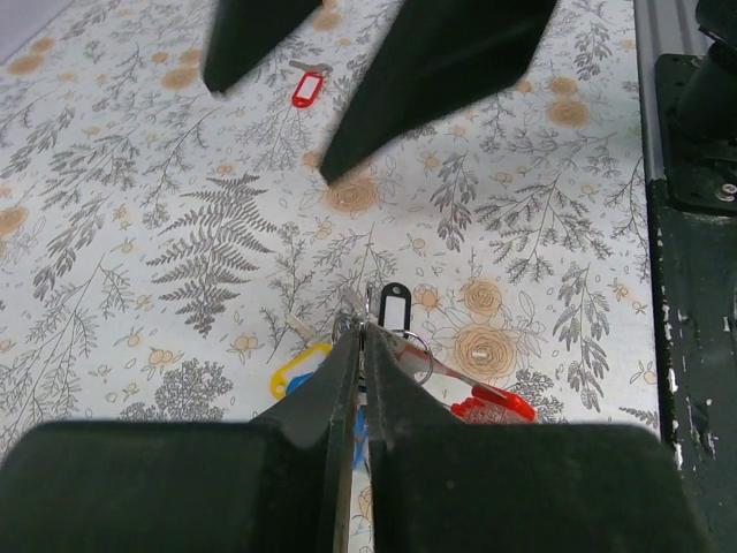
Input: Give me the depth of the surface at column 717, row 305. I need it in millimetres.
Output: 299
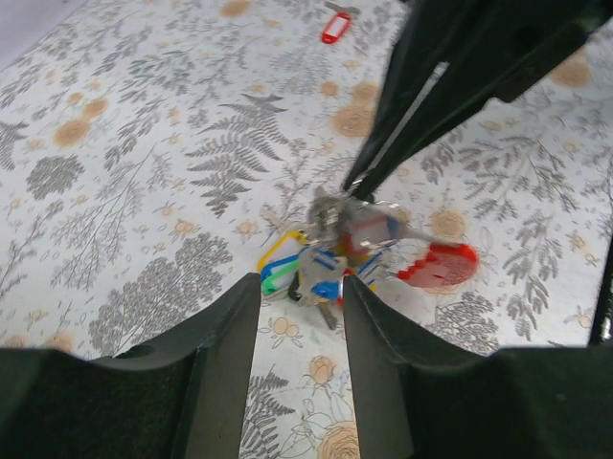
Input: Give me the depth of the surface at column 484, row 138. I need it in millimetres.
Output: 342
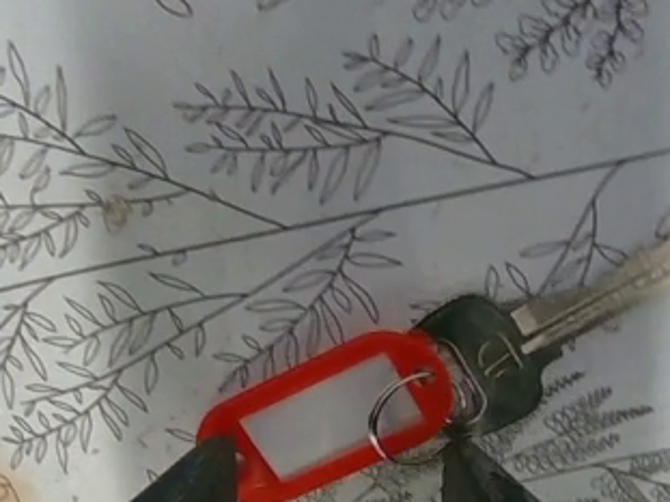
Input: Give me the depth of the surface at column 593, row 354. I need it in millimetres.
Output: 141
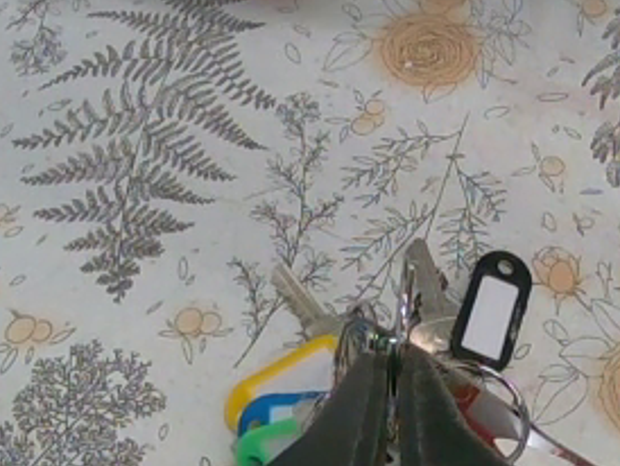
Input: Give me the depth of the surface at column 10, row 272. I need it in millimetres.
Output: 336
